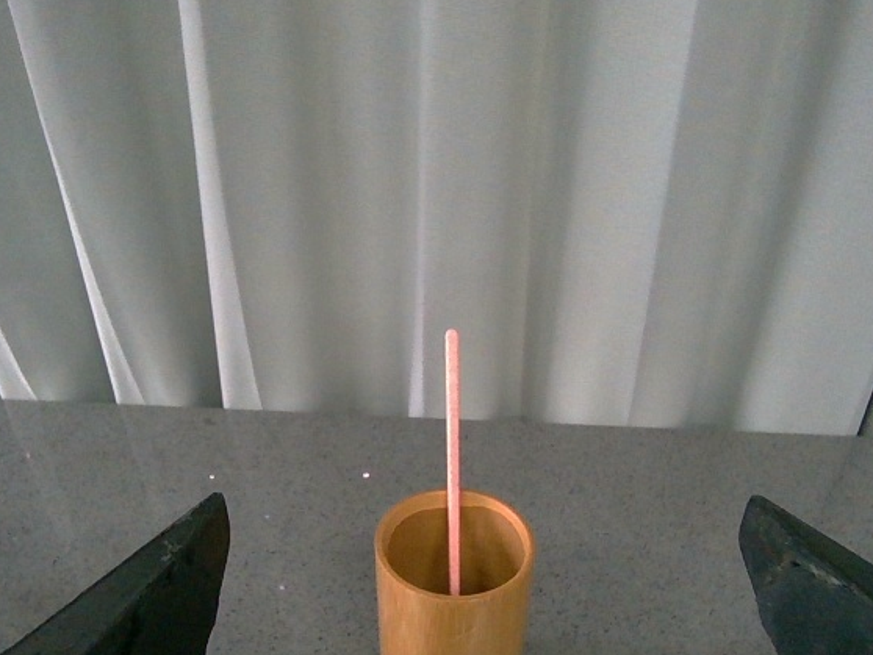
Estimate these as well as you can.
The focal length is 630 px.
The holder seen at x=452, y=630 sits 218 millimetres from the gripper's fingertips.
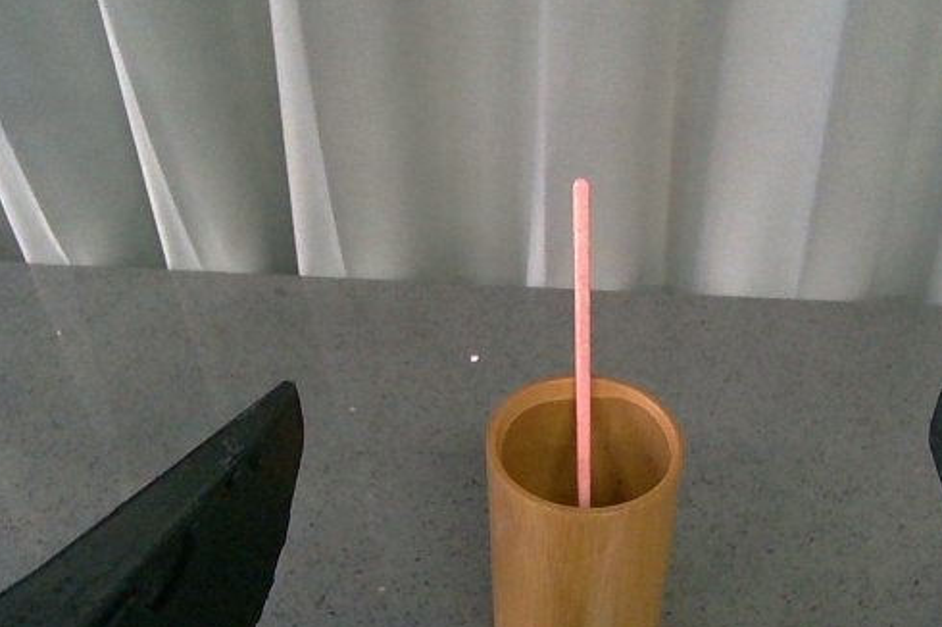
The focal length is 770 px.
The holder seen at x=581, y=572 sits 227 millimetres from the gripper's fingertips.
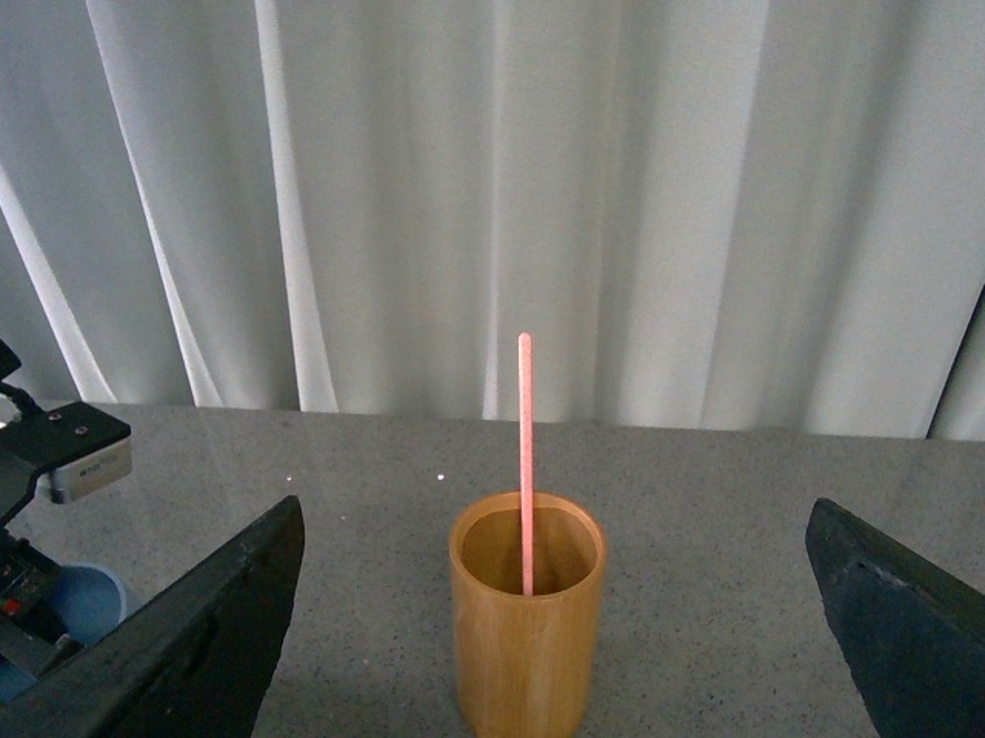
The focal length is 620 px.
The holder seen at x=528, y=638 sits 222 millimetres from the gripper's fingertips.
